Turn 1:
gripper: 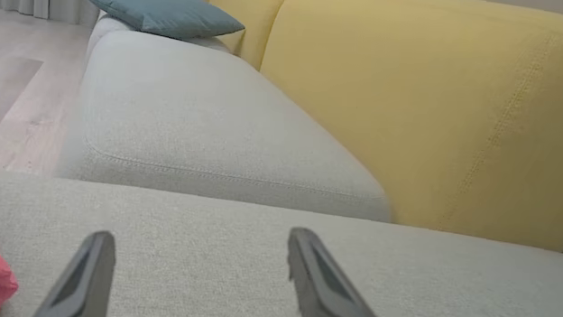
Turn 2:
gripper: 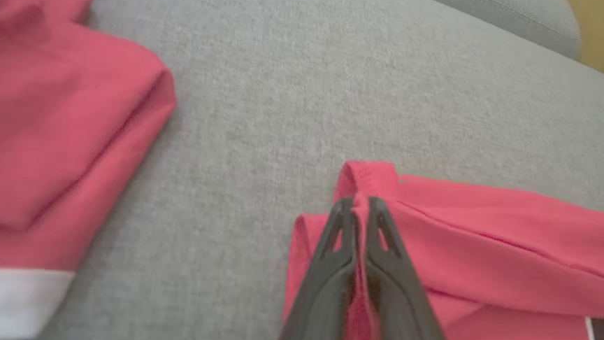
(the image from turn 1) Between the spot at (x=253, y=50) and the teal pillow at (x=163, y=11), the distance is 0.4 metres.
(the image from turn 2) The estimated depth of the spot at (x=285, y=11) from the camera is 0.2 metres.
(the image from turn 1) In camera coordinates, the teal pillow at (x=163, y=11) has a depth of 1.7 metres.
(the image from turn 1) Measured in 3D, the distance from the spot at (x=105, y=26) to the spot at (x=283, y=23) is 0.7 metres.
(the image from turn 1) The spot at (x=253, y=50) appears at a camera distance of 1.8 metres.
